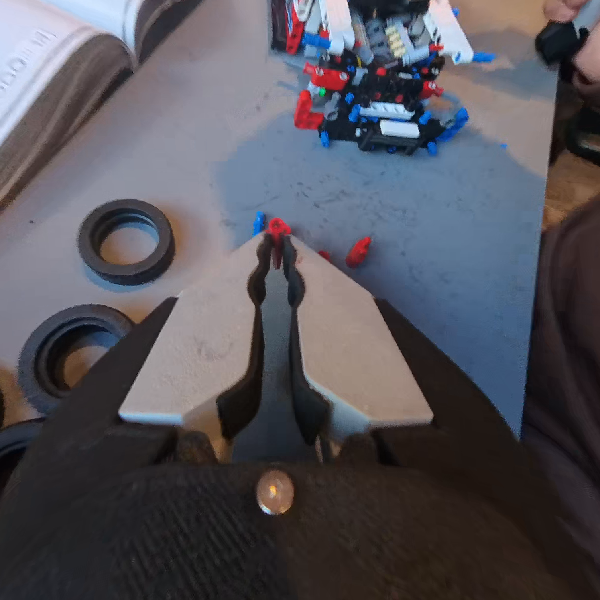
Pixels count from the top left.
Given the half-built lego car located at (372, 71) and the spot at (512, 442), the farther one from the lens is the half-built lego car located at (372, 71).
